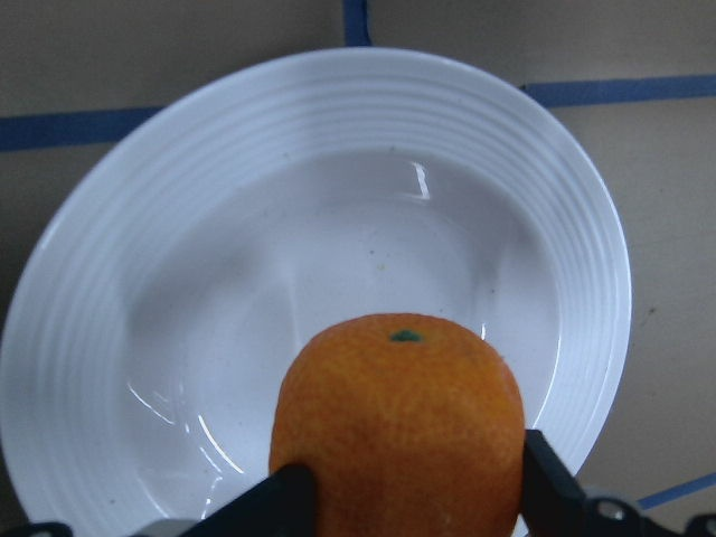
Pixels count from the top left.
The plate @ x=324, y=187 is located 8.7 centimeters from the end effector's fingertips.
